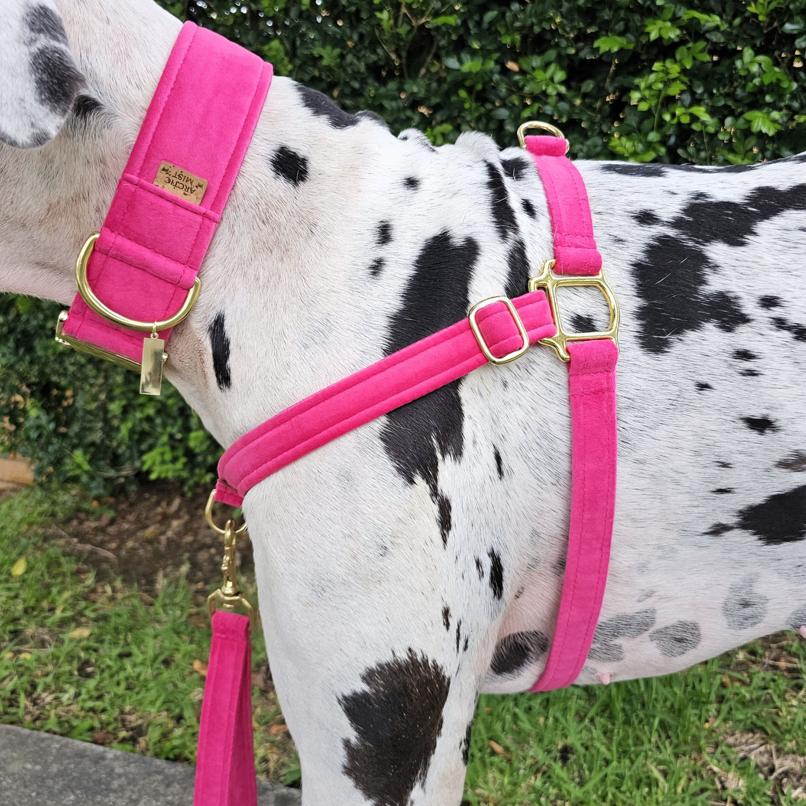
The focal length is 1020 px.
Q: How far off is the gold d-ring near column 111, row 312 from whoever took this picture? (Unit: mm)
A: About 714 mm.
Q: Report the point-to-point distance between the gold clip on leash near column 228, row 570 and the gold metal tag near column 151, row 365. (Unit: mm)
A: About 212 mm.
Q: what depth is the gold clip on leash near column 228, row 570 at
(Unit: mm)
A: About 858 mm.
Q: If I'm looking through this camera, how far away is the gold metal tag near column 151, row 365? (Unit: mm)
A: About 735 mm.
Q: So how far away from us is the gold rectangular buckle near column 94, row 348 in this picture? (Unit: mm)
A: About 751 mm.
